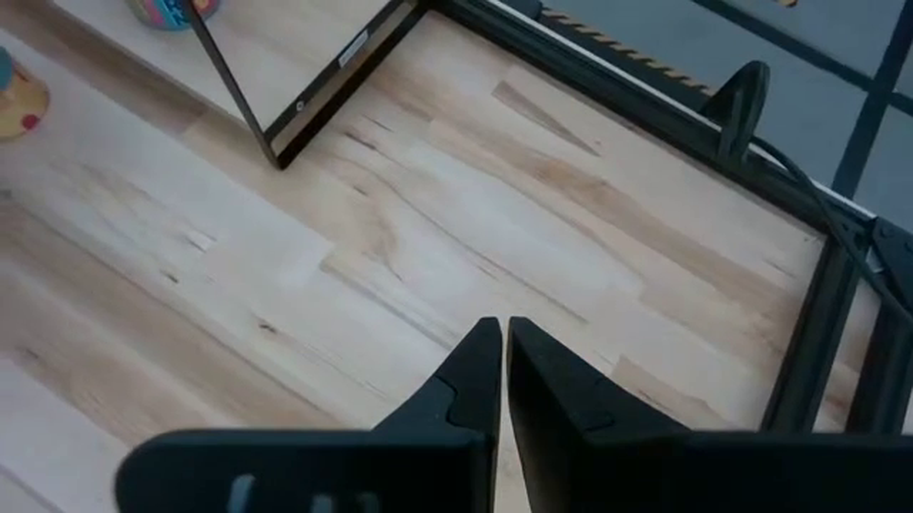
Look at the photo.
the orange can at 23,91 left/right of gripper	Left
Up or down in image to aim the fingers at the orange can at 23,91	Up
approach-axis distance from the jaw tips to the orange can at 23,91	0.255 meters
